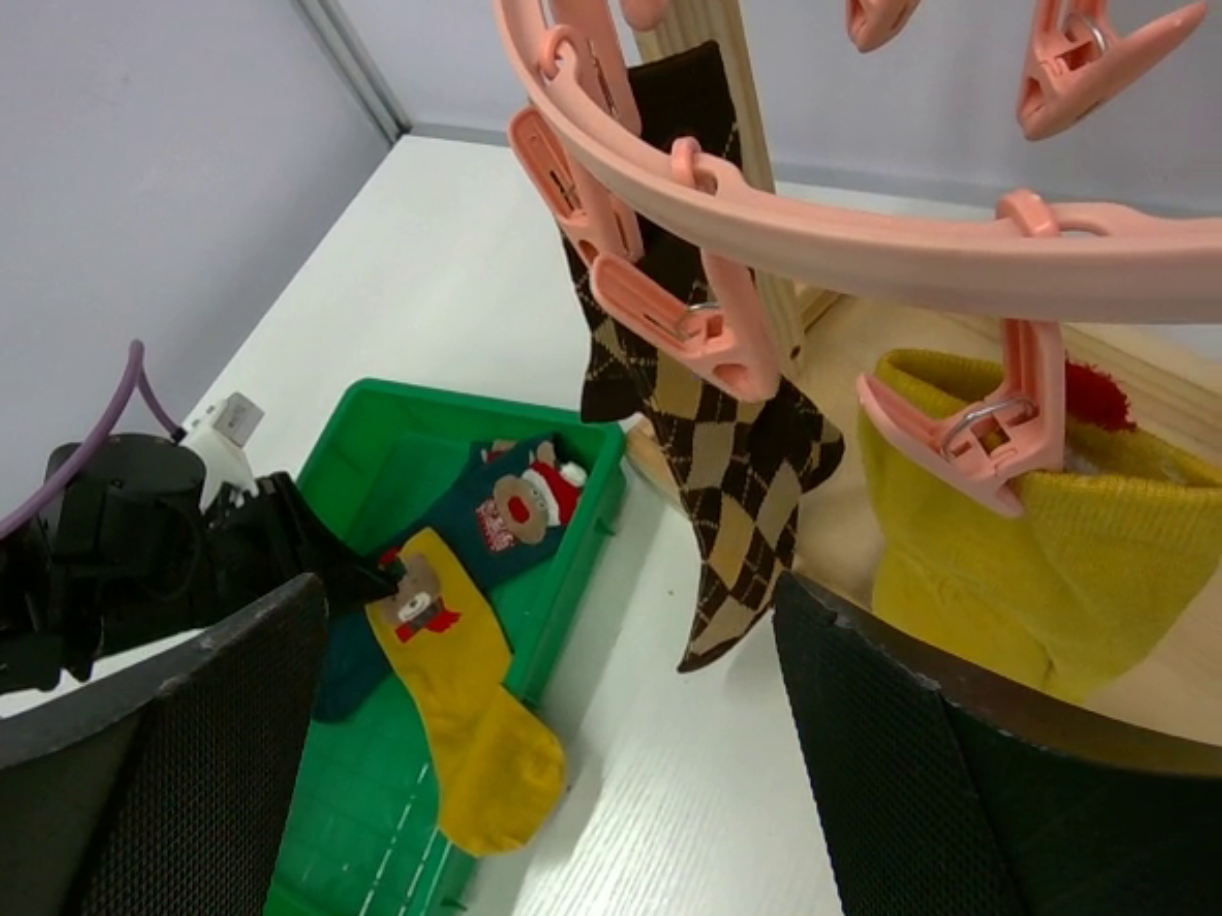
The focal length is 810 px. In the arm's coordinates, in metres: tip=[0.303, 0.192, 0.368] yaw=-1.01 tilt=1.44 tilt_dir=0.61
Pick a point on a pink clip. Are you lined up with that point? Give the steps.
Pink clip: at (1082, 65)
Going straight down, the gripper lands at: (785, 850)
Offset right in the image ≈ 0.122 m
Offset up in the image ≈ 0.106 m
Image right, in the arm's axes = (cos(yaw), sin(yaw)) = (cos(-1.01), sin(-1.01)) = (0.532, -0.847)
Image up, in the arm's axes = (-sin(yaw), cos(yaw)) = (0.847, 0.532)
Move = offset right × image right + offset up × image up = 0.122 × (0.532, -0.847) + 0.106 × (0.847, 0.532) = (0.155, -0.047) m
Goal = tip + move = (0.303, 0.192) + (0.155, -0.047) = (0.458, 0.145) m
Distance to move = √(0.155² + (-0.047)²) = 0.162 m
Lined up (within 0.02 m)? 0.162 ≥ 0.02, so no
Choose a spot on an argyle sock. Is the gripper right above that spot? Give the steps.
Argyle sock: at (741, 460)
Going straight down, the gripper lands at: (785, 850)
Offset right in the image ≈ 0.022 m (as if seen from straight overhead; perspective puts the point's pixel left of the landing spot)
Offset up in the image ≈ 0.138 m
Image right, in the arm's axes = (cos(yaw), sin(yaw)) = (cos(-1.01), sin(-1.01)) = (0.532, -0.847)
Image up, in the arm's axes = (-sin(yaw), cos(yaw)) = (0.847, 0.532)
Move = offset right × image right + offset up × image up = 0.022 × (0.532, -0.847) + 0.138 × (0.847, 0.532) = (0.129, 0.055) m
Goal = tip + move = (0.303, 0.192) + (0.129, 0.055) = (0.432, 0.247) m
Distance to move = √(0.129² + 0.055²) = 0.140 m
Lined up (within 0.02 m)? 0.140 ≥ 0.02, so no
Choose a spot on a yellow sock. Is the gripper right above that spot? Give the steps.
Yellow sock: at (499, 759)
Going straight down, the gripper lands at: (785, 850)
Offset right in the image ≈ -0.143 m
Offset up in the image ≈ 0.047 m
Image right, in the arm's axes = (cos(yaw), sin(yaw)) = (cos(-1.01), sin(-1.01)) = (0.532, -0.847)
Image up, in the arm's axes = (-sin(yaw), cos(yaw)) = (0.847, 0.532)
Move = offset right × image right + offset up × image up = -0.143 × (0.532, -0.847) + 0.047 × (0.847, 0.532) = (-0.036, 0.146) m
Goal = tip + move = (0.303, 0.192) + (-0.036, 0.146) = (0.267, 0.338) m
Distance to move = √((-0.036)² + 0.146²) = 0.150 m
Lined up (within 0.02 m)? 0.150 ≥ 0.02, so no
